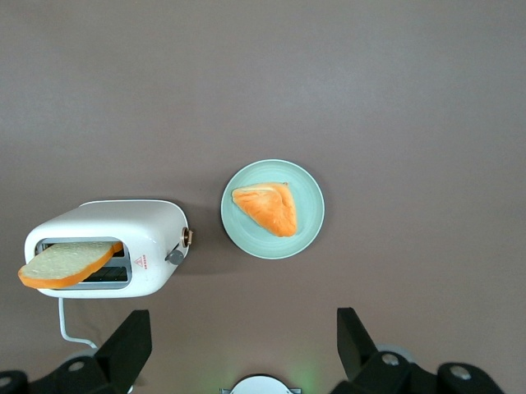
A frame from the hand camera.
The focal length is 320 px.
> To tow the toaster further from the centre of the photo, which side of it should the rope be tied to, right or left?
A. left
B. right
A
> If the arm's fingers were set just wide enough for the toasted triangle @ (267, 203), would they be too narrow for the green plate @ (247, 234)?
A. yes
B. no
A
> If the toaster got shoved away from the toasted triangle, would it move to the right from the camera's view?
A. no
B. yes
A
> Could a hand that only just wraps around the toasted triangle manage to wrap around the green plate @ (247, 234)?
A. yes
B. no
B
